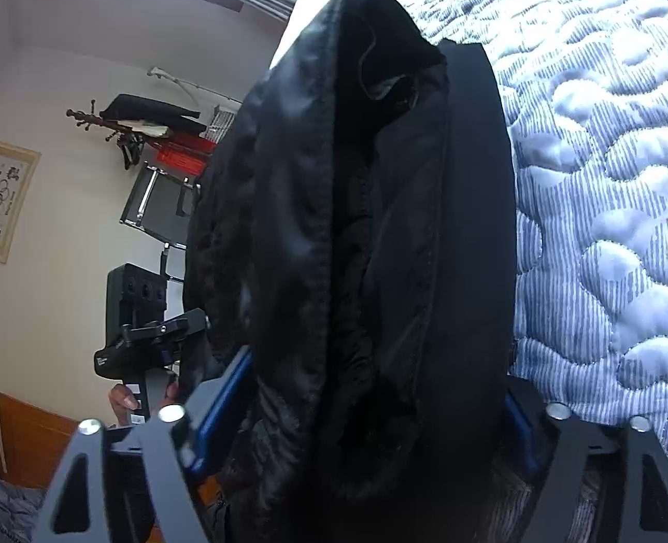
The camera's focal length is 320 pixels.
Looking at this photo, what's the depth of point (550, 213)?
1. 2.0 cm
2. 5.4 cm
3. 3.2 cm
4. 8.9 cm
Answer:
4
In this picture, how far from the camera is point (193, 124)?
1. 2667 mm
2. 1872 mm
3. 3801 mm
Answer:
2
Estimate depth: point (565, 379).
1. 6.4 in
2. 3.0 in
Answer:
2
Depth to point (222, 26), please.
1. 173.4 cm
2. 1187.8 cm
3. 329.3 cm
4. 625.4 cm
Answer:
1
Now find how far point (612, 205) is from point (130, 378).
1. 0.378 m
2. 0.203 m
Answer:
1
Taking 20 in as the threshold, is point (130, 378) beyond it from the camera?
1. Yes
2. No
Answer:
2
